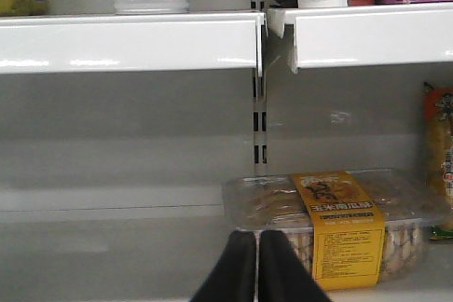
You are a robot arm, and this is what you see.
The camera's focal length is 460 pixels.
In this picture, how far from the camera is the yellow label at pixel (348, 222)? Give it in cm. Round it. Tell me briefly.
Along the camera's viewing axis, the yellow label at pixel (348, 222) is 46 cm out.
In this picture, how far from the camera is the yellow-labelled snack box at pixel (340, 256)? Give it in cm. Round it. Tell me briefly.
Along the camera's viewing axis, the yellow-labelled snack box at pixel (340, 256) is 47 cm out.
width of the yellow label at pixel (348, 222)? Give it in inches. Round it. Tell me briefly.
In reality, the yellow label at pixel (348, 222) is 3 in wide.
